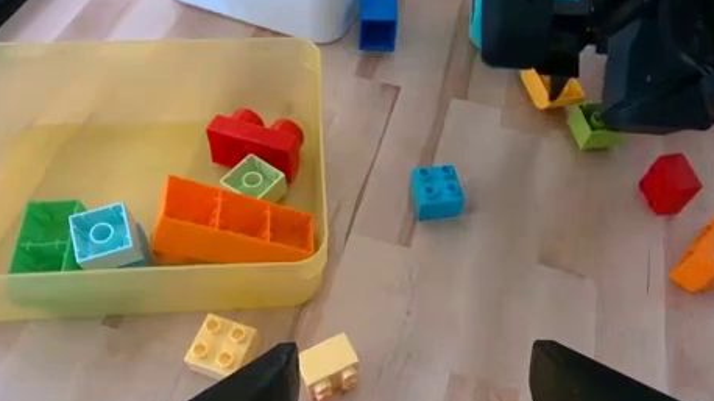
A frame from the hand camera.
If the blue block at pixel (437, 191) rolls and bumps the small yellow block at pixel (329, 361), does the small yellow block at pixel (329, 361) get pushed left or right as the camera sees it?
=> left
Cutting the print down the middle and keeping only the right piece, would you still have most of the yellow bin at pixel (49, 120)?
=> no
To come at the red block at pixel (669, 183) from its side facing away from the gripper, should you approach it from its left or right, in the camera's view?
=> right
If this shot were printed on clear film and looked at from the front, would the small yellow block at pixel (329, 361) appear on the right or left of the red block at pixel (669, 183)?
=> left
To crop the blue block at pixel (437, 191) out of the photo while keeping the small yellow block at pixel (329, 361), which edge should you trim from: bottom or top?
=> top
